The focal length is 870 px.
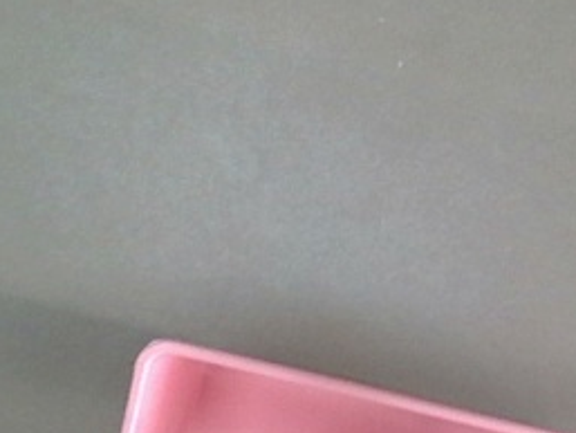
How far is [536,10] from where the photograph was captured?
302mm

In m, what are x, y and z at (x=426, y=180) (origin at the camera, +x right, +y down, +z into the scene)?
(0.048, -0.012, 0.300)

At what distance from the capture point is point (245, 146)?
30.4 centimetres

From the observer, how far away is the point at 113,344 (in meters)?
0.302

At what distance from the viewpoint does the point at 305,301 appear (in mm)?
300

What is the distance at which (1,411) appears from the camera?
0.302 metres

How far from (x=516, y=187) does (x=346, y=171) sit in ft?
0.194

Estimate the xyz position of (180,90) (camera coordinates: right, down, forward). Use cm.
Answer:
(-3.6, -4.2, 30.6)

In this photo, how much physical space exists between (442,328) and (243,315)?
0.069 m

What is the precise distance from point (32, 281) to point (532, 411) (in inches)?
7.07

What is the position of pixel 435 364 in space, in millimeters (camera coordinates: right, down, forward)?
(52, 52, 297)

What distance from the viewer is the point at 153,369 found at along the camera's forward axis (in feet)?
0.756

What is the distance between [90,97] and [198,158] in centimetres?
4.2

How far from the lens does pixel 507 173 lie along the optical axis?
11.79 inches

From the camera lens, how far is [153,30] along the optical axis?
12.10 inches

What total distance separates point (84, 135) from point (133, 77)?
26 millimetres

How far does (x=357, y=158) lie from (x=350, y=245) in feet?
0.099

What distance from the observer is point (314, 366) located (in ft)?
0.978
